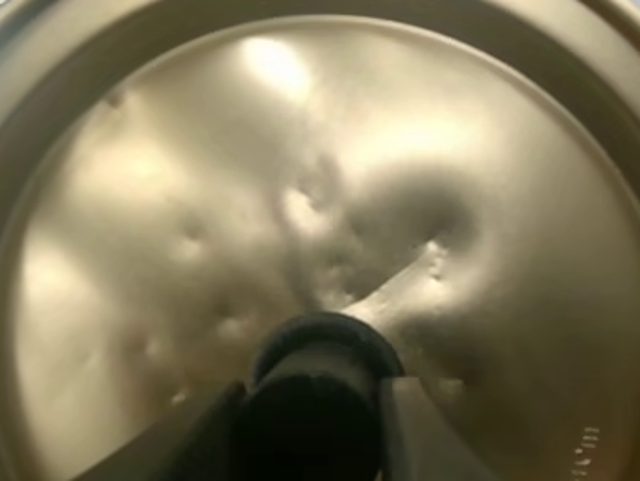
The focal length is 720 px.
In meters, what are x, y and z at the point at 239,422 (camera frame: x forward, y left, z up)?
(0.117, 0.013, -0.029)

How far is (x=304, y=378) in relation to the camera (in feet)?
0.380

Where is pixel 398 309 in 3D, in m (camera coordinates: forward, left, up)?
(0.153, -0.017, -0.015)

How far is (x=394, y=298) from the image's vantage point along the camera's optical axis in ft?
0.504

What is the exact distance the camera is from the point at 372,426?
0.114 metres

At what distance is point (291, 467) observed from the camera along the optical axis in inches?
4.63

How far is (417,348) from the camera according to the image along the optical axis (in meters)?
0.153

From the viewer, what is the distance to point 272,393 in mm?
117

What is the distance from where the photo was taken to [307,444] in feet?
0.382

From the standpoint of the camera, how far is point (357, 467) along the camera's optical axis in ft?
0.379
